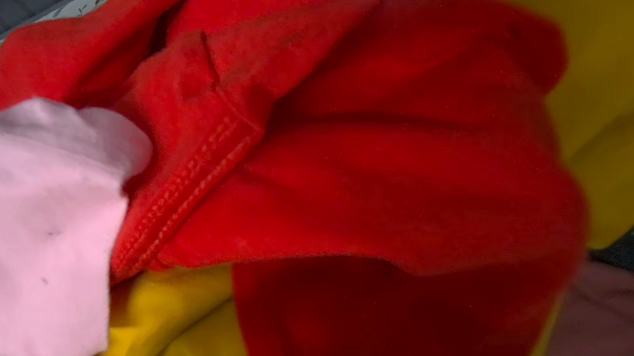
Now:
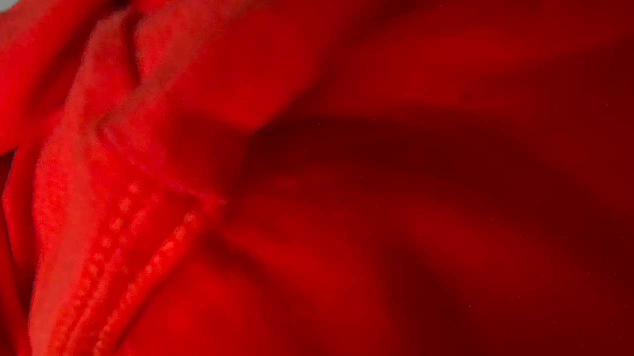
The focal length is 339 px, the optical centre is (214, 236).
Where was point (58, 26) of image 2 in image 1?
[118, 32]
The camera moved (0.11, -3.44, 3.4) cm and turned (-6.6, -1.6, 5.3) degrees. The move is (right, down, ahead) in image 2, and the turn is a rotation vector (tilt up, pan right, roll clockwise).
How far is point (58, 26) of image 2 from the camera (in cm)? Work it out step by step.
In image 1: (118, 32)
Lens distortion: small, but non-square pixels can throw off triangulation
Depth by eye ~ 9.8 cm
